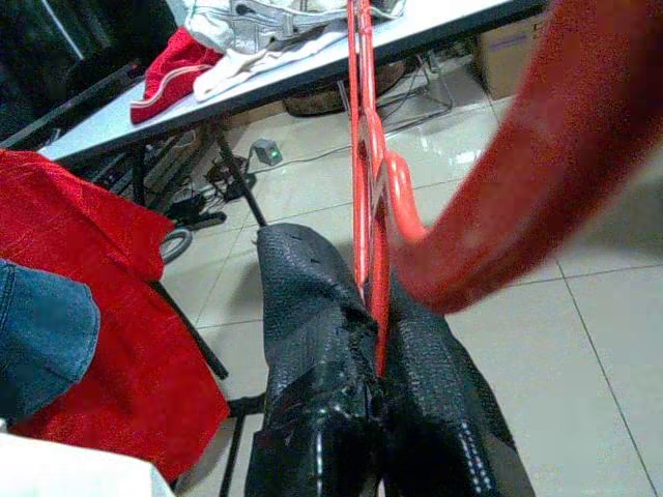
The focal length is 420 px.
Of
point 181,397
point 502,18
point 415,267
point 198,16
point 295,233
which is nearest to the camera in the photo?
point 415,267

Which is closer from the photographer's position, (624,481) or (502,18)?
(502,18)

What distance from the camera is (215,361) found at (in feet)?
3.593

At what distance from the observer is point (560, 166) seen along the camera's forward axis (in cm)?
4.3

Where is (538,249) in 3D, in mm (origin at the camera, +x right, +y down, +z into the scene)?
(24, 0, 48)

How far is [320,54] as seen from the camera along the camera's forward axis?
1.979ft

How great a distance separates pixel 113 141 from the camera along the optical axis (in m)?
0.654

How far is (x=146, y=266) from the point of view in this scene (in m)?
0.711

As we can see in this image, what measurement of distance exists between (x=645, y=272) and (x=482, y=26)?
75.8 cm

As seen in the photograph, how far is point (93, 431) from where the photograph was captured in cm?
66.7

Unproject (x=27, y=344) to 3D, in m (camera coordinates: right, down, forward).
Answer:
(-0.368, 0.121, 0.510)

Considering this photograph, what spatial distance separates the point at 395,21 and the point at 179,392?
2.432ft

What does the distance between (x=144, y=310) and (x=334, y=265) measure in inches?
29.02

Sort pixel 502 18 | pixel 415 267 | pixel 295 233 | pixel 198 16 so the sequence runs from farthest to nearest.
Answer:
1. pixel 198 16
2. pixel 502 18
3. pixel 295 233
4. pixel 415 267

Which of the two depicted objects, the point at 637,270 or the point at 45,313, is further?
the point at 637,270

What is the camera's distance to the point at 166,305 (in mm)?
776

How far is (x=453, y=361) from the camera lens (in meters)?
0.064

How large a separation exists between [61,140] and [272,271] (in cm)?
91.5

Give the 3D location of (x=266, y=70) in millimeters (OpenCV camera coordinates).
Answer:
(-96, -264, 634)

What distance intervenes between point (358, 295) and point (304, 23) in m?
0.642

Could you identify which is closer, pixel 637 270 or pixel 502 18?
pixel 502 18

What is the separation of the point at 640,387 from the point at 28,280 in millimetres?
1017

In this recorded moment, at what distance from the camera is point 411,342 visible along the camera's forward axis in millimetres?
68
